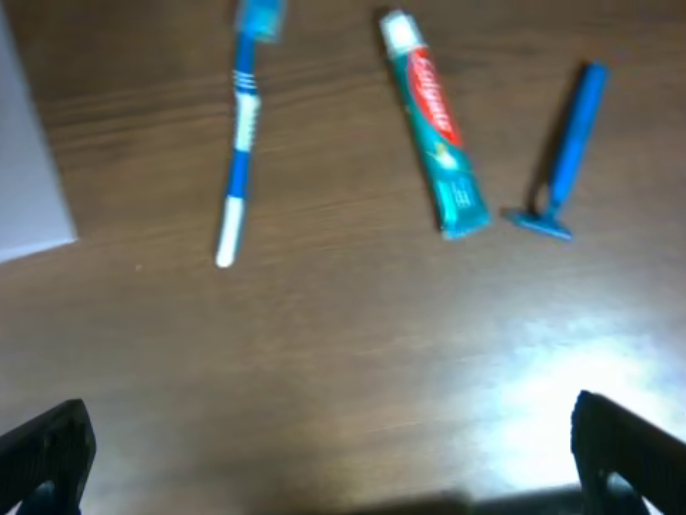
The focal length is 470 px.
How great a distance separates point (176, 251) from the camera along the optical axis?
1.072 ft

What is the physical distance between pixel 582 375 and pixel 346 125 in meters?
0.245

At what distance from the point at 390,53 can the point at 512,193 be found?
125mm

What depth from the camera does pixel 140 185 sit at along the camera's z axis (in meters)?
0.321

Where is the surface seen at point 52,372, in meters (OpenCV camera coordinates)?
(-0.220, 0.087, 0.335)

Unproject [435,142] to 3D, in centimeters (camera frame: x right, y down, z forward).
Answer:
(5.9, -7.5, 30.5)

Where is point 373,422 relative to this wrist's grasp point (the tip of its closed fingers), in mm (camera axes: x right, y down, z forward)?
(28, 87, 250)

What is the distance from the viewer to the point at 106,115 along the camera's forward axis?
12.39 inches

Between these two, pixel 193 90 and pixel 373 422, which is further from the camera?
pixel 373 422

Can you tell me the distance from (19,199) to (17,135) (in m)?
0.048

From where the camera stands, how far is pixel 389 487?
350mm

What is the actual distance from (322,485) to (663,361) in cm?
26.3

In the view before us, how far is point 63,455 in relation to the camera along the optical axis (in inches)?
3.01

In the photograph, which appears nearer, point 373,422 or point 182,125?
point 182,125

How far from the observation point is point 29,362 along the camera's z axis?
1.095ft

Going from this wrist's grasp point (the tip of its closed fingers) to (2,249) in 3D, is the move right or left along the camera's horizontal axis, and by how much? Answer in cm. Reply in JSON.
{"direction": "left", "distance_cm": 18.6}

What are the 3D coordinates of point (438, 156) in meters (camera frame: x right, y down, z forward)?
(0.062, -0.066, 0.307)

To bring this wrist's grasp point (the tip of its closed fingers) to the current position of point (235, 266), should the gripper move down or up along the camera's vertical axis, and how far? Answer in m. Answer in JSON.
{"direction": "up", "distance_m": 0.028}

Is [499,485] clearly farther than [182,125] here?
Yes

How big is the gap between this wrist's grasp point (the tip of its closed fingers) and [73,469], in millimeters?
45

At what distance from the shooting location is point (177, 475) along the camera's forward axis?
34.6 cm

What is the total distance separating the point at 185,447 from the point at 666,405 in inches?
13.96

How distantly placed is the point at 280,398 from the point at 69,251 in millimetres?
189

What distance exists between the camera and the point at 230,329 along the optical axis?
33.4cm

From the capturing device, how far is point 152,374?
1.105ft
